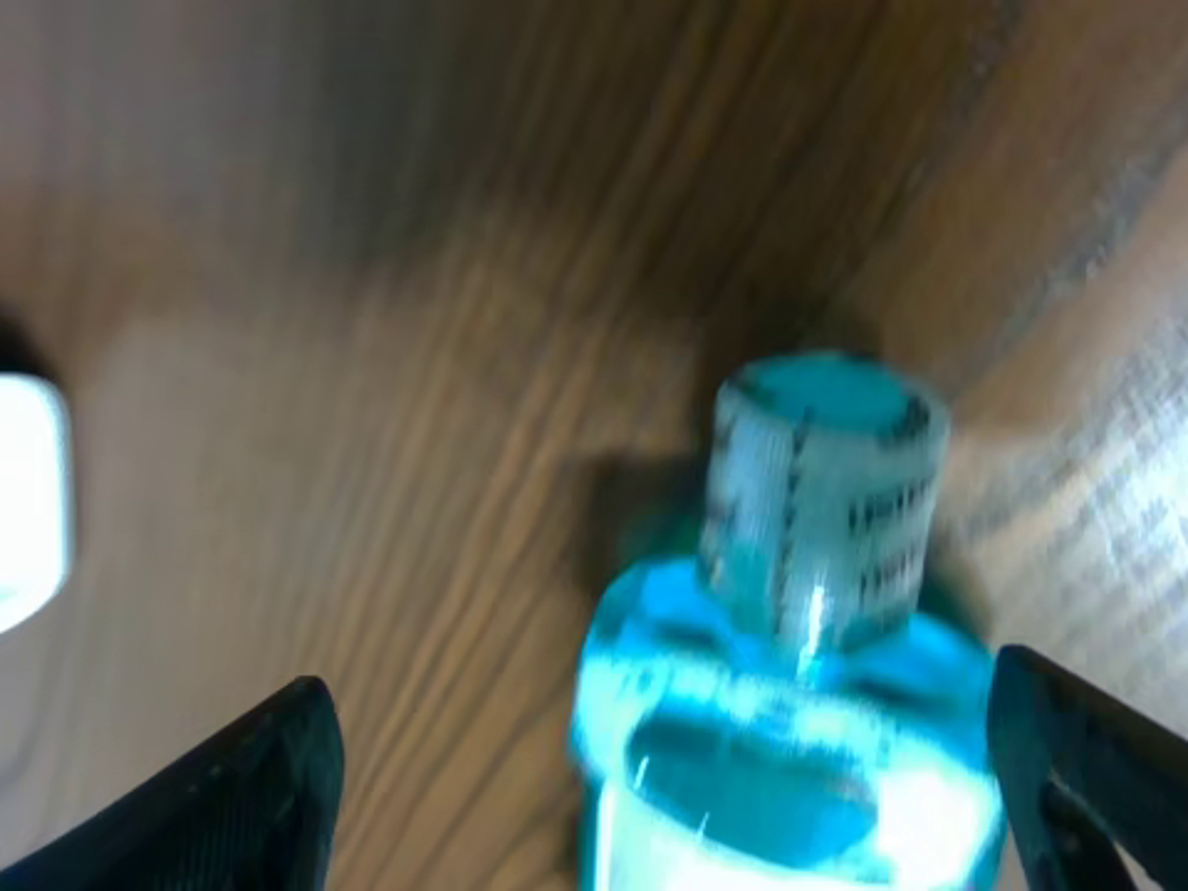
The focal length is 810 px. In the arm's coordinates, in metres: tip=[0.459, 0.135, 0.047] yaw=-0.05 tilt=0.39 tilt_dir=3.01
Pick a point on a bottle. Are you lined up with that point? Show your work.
Bottle: at (780, 731)
Spot straight below the gripper: (707, 625)
Error right in the image ≈ 0.013 m
Error up in the image ≈ -0.013 m
Image right, in the arm's axes = (cos(yaw), sin(yaw)) = (cos(-0.05), sin(-0.05)) = (0.999, -0.050)
Image up, in the arm's axes = (-sin(yaw), cos(yaw)) = (0.050, 0.999)
Move = error right · image right + error up · image up = 0.013 · (0.999, -0.050) + (-0.013) · (0.050, 0.999) = (0.012, -0.014) m
Goal = tip + move = (0.459, 0.135) + (0.012, -0.014) = (0.471, 0.121) m
Length of the move = √(0.012² + (-0.014)²) = 0.018 m
Lined up (within 0.02 m)? 0.018 < 0.02, so yes
